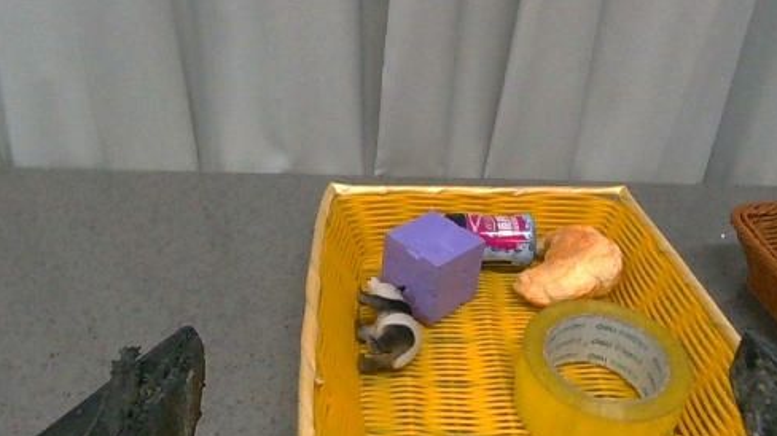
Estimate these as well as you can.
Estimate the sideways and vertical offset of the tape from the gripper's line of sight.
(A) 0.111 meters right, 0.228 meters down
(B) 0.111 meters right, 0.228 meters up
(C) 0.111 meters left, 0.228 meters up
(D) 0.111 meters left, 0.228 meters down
A
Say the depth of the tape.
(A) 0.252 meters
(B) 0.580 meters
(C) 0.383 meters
C
